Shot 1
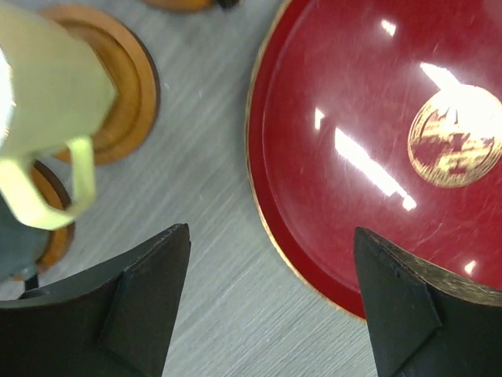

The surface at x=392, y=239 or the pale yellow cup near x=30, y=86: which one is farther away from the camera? The surface at x=392, y=239.
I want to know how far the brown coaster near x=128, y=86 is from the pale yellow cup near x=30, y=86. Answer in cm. 10.0 cm.
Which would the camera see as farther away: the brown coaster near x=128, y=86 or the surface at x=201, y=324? The surface at x=201, y=324.
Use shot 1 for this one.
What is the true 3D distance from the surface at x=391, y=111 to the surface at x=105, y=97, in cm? 19.2 cm.
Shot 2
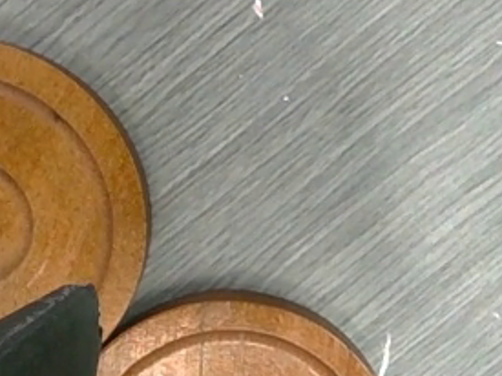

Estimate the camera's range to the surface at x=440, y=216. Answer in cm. 25.0 cm.
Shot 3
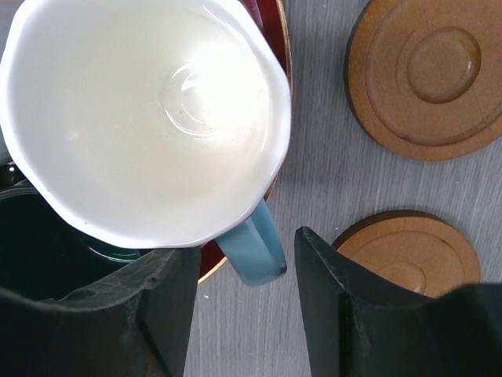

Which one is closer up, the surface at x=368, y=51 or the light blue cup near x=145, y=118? The light blue cup near x=145, y=118.
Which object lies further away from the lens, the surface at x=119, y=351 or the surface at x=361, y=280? The surface at x=361, y=280.
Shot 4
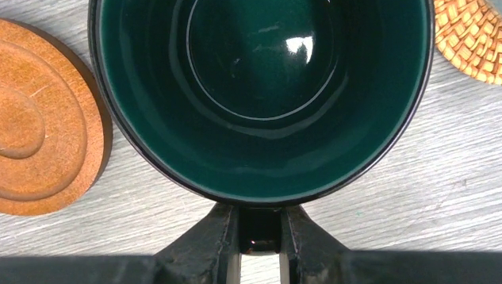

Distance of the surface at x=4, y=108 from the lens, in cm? 19.3 cm.
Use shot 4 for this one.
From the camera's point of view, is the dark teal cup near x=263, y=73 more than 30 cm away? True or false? False.
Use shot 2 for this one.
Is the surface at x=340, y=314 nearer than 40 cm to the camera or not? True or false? True.
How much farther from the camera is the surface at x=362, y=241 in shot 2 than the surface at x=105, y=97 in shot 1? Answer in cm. 3.3 cm.
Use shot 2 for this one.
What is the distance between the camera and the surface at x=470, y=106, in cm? 24.5 cm.
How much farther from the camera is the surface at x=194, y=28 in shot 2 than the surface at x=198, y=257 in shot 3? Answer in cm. 9.9 cm.
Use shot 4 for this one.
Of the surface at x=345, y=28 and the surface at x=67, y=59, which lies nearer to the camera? The surface at x=345, y=28.
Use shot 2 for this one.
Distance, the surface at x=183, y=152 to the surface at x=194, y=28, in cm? 3.8 cm.
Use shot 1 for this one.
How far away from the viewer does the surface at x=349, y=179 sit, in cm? 25.0 cm.
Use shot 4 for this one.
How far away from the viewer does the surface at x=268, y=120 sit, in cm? 14.9 cm.
